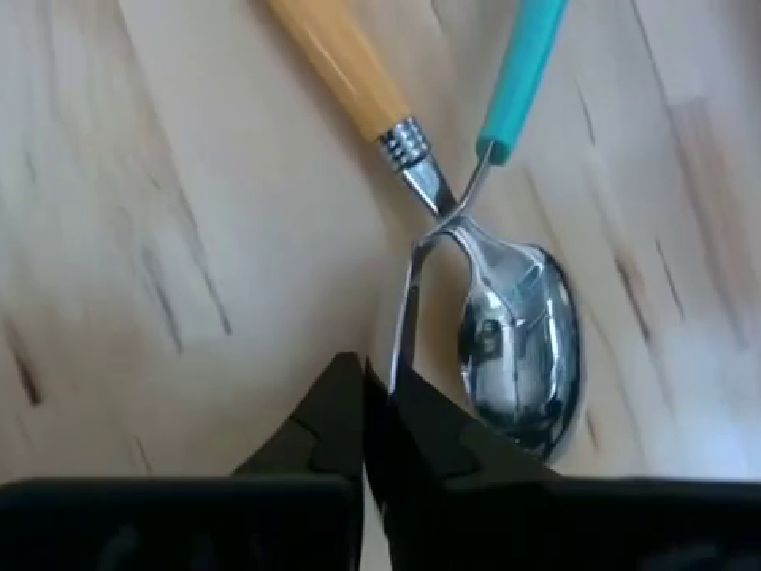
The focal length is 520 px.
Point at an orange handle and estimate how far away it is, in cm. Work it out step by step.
Location: (374, 102)
Edges: (319, 72), (367, 38)
Size in pixels = √((367 − 319)² + (72 − 38)²) = 59 px
Actual size ≈ 1.4 cm
Distance from the camera = focal length × actual size ÷ size in pixels = 520 × 1.4 ÷ 59 = 12.3 cm
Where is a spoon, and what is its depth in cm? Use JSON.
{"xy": [519, 335], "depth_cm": 12.3}
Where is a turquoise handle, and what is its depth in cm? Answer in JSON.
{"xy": [536, 30], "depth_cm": 12.7}
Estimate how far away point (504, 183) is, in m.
0.143
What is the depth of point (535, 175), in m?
0.149
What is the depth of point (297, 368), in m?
0.112
